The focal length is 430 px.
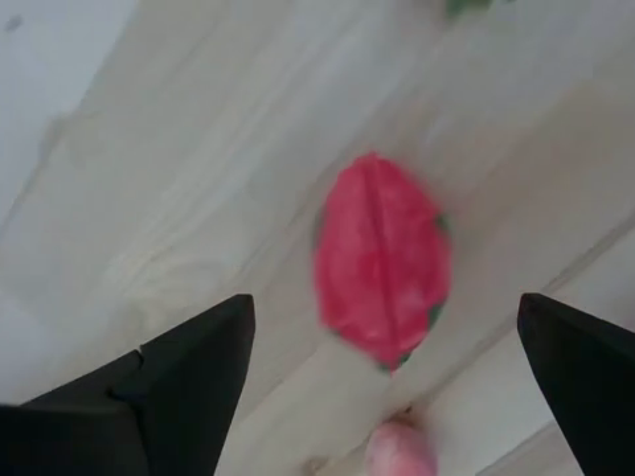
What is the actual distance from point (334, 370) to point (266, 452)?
0.195 feet

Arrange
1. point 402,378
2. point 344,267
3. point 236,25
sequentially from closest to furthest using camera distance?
1. point 344,267
2. point 236,25
3. point 402,378

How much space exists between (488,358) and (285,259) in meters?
0.096

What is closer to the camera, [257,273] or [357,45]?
[357,45]

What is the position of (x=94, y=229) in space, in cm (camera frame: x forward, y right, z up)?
(19.8, -9.9, 0.4)

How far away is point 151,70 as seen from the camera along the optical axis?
175mm

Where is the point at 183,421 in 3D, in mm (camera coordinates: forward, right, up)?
(73, -22, -31)

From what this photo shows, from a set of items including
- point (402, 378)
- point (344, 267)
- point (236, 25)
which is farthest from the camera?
point (402, 378)

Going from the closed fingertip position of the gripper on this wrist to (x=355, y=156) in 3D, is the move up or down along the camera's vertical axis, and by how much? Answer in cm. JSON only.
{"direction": "up", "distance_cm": 5.2}

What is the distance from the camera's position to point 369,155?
6.51 inches

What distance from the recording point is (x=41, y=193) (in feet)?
0.654

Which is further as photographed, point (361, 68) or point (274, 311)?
point (274, 311)

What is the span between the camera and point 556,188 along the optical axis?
0.154 metres

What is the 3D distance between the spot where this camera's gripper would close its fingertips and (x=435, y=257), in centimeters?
3.7

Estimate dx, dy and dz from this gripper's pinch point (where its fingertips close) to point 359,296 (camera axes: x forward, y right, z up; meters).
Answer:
(0.034, -0.005, 0.000)

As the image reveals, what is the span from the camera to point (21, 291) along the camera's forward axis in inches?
8.48

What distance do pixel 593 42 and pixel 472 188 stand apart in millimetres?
63

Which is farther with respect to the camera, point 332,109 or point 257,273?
point 257,273

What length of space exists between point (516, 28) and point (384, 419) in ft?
0.554

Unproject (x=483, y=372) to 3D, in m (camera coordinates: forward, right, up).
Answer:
(0.178, 0.071, -0.058)

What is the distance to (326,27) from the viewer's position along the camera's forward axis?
157mm

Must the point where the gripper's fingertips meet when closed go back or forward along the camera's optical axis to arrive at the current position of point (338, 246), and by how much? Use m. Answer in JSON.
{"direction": "forward", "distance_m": 0.037}

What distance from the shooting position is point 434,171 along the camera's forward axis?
0.530 ft

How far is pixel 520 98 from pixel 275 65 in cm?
9.1

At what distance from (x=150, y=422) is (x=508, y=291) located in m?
0.145

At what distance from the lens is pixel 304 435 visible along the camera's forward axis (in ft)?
0.671

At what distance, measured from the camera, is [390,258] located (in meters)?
0.136
